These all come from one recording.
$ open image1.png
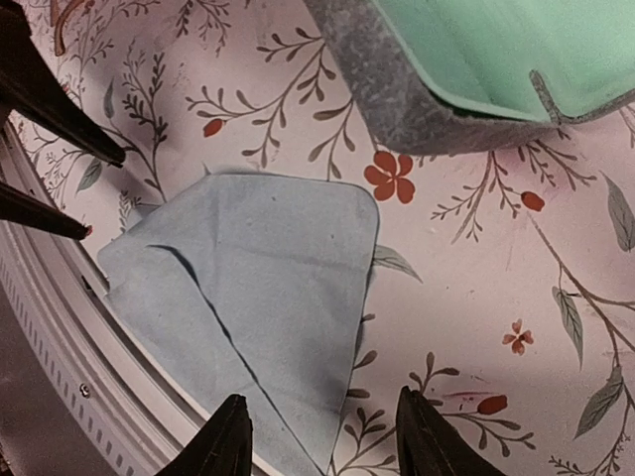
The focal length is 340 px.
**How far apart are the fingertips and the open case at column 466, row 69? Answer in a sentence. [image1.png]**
The fingertips are 11.7 centimeters from the open case at column 466, row 69.

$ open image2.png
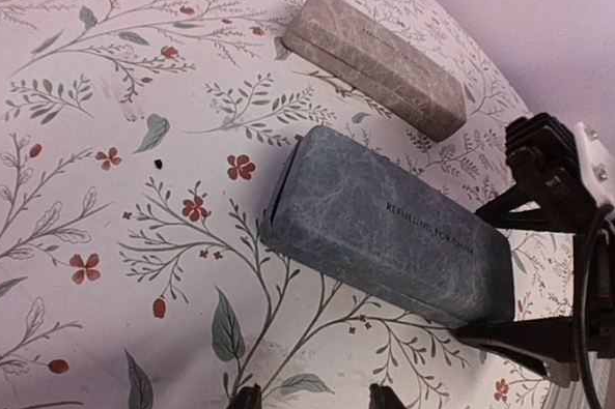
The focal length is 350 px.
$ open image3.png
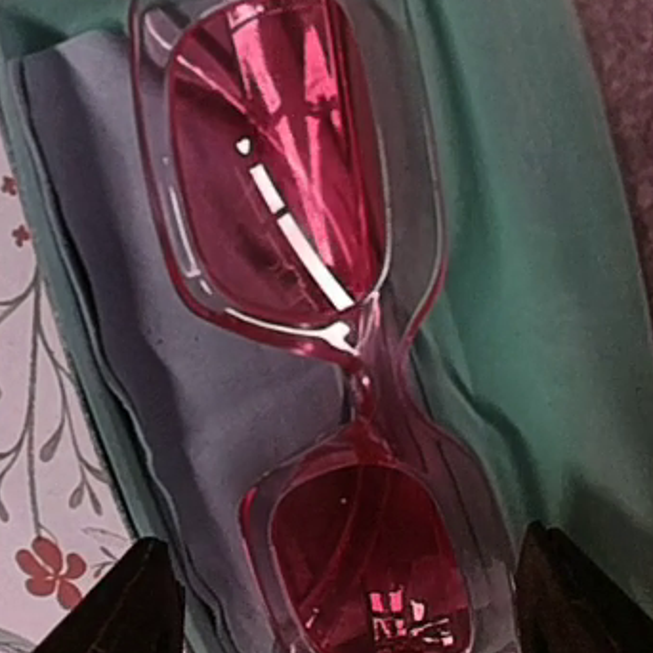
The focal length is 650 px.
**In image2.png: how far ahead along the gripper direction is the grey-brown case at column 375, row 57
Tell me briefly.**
20.2 centimeters forward.

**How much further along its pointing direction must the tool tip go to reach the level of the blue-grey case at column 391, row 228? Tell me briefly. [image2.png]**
Around 8.7 centimeters to go.

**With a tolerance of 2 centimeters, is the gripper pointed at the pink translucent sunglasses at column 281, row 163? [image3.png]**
Nope

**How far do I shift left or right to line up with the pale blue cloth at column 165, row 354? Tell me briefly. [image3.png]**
Something like 3.3 centimeters to the left.

